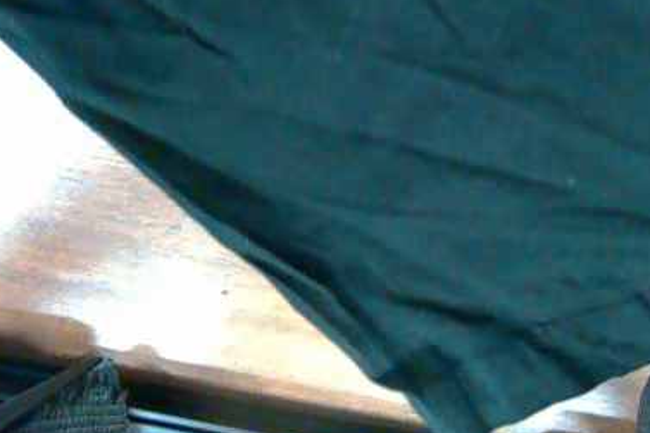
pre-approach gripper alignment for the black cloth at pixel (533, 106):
Right 2.4 inches / up 0.2 inches.
